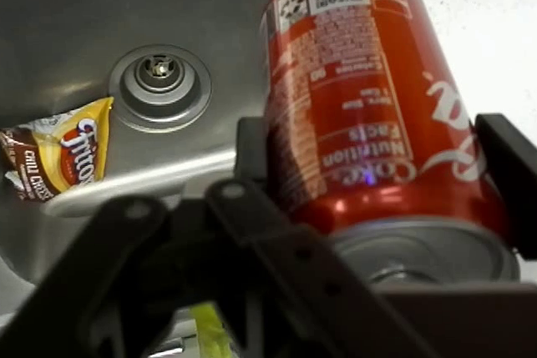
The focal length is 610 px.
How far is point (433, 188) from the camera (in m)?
0.127
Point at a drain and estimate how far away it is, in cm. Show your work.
Position in the image: (159, 76)
Edges: (109, 88), (210, 88)
Span in the image = 210 − 109 = 101 px
Actual span ≈ 10.6 cm
Distance from the camera = focal length × actual span ÷ span in the image = 610 × 10.6 ÷ 101 = 64.0 cm
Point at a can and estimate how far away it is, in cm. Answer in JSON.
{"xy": [378, 179], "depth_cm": 12.8}
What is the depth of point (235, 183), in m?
0.126
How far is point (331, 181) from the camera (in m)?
0.131
